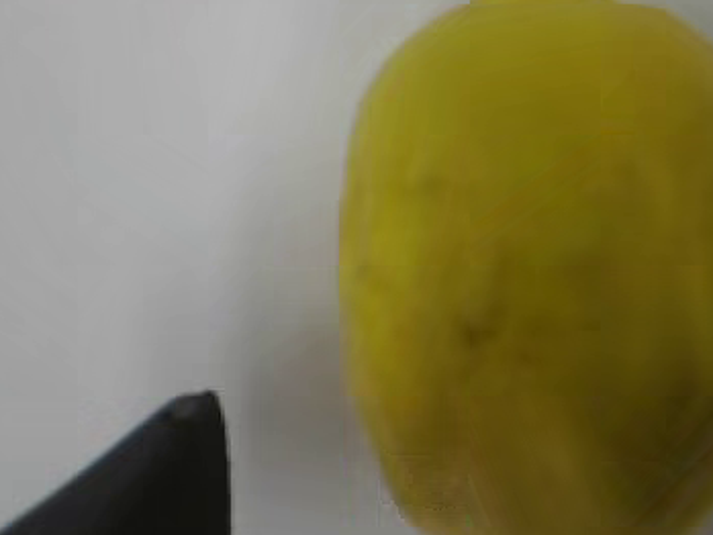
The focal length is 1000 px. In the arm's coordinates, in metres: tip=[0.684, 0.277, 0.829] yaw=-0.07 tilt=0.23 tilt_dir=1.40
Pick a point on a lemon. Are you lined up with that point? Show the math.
Lemon: at (556, 293)
Going straight down, the gripper lands at: (494, 475)
Error right in the picture ~ 0.005 m
Error up in the picture ~ 0.025 m
Picture right, in the arm's axes = (cos(yaw), sin(yaw)) = (cos(-0.07), sin(-0.07)) = (0.998, -0.070)
Picture up, in the arm's axes = (-sin(yaw), cos(yaw)) = (0.070, 0.998)
Move = error right * picture right + error up * picture up = 0.005 * (0.998, -0.070) + 0.025 * (0.070, 0.998) = (0.007, 0.025) m
Goal = tip + move = (0.684, 0.277) + (0.007, 0.025) = (0.691, 0.302) m
Length of the move = sqrt(0.007**2 + 0.025**2) = 0.026 m
Lined up (within 0.02 m)? 0.026 >= 0.02, so no
